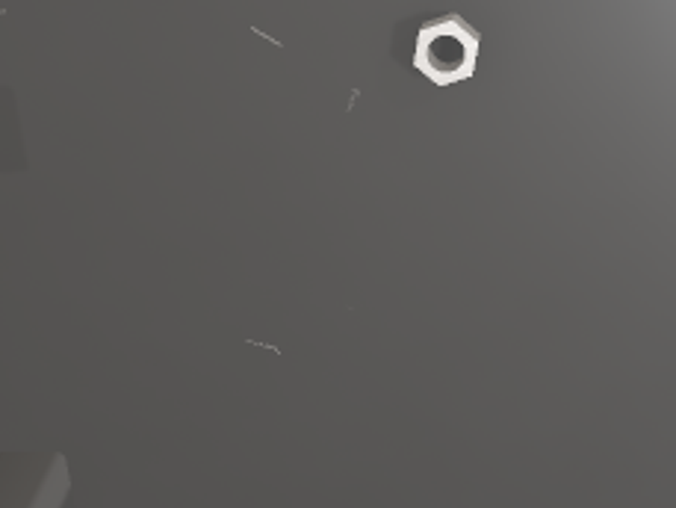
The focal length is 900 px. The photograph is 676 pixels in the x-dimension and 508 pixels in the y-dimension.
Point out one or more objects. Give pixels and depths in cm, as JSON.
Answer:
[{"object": "nut", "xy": [435, 63], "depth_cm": 29.0}]

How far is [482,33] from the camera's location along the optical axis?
0.941ft

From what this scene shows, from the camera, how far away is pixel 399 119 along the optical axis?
30.7 cm

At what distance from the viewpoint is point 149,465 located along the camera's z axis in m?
0.41

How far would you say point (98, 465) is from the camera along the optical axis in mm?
416

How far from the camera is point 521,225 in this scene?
1.044 feet

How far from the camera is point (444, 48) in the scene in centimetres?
29.2
